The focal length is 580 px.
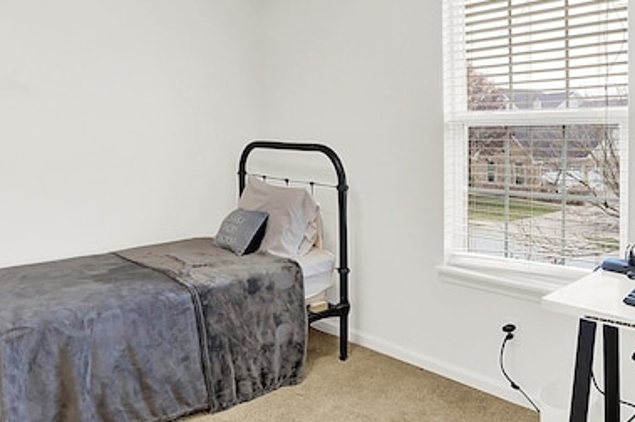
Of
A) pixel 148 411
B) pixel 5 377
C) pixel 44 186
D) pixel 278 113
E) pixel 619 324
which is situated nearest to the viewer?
pixel 619 324

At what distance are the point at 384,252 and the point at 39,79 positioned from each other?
7.54 ft

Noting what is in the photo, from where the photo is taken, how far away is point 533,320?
9.32 feet

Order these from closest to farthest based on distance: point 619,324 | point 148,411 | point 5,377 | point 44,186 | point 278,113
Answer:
point 619,324 → point 5,377 → point 148,411 → point 44,186 → point 278,113

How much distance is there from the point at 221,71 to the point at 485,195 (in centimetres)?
215

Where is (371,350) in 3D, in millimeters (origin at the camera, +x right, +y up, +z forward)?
(339, -862, 3710)

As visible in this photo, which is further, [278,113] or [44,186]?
[278,113]

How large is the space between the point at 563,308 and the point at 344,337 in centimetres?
178

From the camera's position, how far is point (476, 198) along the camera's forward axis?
3.15 m

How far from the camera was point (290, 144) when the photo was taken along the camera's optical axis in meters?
3.85

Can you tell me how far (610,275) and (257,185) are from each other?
228 cm

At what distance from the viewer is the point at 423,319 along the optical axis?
11.1 ft

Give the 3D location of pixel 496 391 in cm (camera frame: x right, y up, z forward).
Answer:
(92, -91, 304)

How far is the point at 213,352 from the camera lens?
2975mm

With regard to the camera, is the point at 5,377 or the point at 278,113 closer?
the point at 5,377

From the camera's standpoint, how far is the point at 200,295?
2.94 meters

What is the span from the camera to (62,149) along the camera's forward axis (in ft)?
11.7

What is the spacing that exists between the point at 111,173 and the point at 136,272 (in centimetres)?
90

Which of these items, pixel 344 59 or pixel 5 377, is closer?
pixel 5 377

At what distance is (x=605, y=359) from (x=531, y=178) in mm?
905

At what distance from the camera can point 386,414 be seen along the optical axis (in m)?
2.91

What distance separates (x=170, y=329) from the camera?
2.83 meters

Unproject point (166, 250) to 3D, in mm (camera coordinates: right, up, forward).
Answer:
(-921, -233, 3636)
